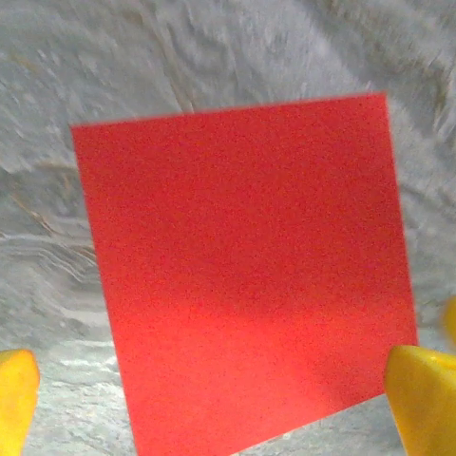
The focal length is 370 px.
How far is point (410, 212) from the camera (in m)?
0.25
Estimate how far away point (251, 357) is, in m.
0.22
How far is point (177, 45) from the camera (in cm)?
20.0
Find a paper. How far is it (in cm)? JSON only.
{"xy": [247, 225], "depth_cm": 21.5}
